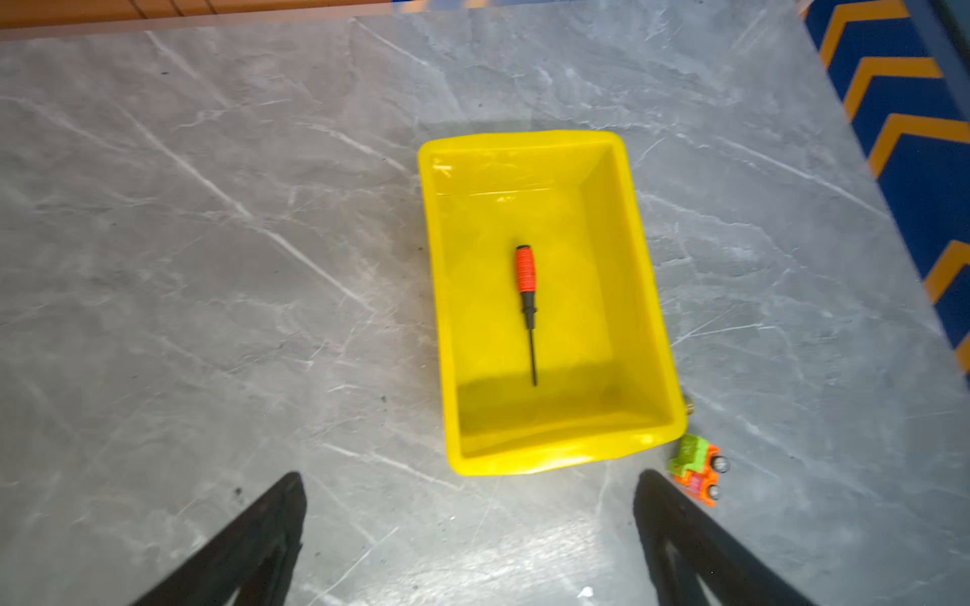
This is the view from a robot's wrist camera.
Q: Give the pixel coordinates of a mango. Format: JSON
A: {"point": null}
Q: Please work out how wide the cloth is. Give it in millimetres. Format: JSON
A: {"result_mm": null}
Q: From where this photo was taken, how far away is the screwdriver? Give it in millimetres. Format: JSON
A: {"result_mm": 327}
